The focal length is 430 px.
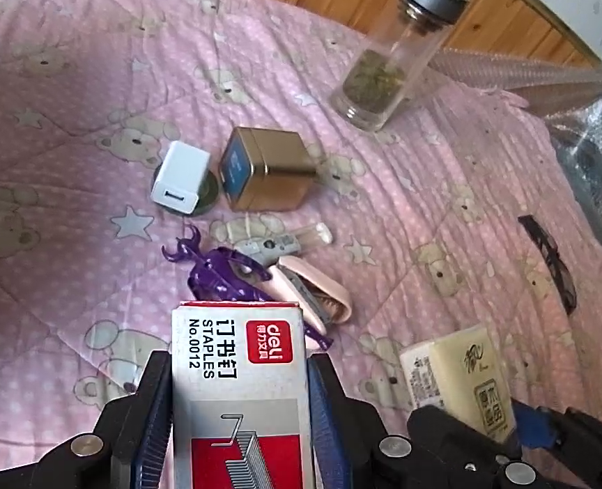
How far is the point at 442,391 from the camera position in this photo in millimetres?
173

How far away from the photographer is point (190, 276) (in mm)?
253

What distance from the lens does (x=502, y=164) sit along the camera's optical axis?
23.24 inches

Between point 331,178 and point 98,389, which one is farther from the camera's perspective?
point 331,178

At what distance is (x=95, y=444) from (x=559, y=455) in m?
0.214

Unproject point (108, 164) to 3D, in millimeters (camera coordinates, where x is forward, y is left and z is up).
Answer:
(279, 135, 57)

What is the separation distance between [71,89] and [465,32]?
64.2 centimetres

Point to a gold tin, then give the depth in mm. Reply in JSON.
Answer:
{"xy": [267, 167], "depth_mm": 283}

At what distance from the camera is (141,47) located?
37.5 centimetres

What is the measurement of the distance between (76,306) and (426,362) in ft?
0.607

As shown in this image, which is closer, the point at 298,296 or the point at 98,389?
the point at 98,389

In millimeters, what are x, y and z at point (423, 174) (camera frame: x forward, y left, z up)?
(459, -137, 77)

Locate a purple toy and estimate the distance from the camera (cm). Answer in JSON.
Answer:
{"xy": [214, 271], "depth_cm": 25.4}

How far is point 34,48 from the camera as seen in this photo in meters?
0.312

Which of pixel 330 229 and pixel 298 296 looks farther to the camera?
pixel 330 229

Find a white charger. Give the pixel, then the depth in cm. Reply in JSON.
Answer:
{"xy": [180, 188], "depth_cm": 26.1}

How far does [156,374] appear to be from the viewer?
0.324 ft

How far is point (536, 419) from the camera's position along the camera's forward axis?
18.4cm

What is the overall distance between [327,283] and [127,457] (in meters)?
0.215

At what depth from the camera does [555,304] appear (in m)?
0.430
